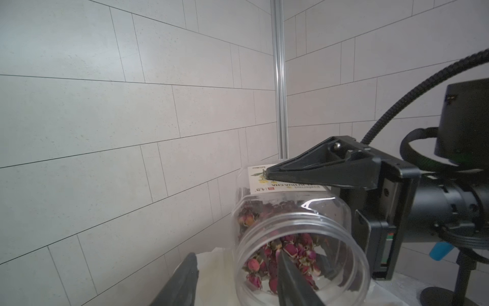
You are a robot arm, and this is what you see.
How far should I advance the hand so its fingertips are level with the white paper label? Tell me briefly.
Roughly 2.1 in.
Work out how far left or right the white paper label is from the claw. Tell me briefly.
About 1.5 in to the right.
